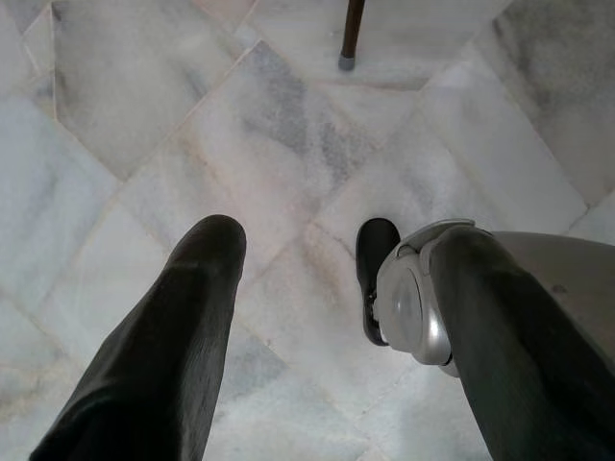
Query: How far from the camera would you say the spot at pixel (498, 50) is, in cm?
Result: 60.5 cm
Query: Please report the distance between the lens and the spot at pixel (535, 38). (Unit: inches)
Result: 23.6 in
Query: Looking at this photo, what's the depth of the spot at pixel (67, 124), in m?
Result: 0.673 m
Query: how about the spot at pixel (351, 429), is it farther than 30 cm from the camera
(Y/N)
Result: Y
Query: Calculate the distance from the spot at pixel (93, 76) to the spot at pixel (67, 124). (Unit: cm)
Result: 9.4 cm
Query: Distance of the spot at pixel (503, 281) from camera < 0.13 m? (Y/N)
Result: Y
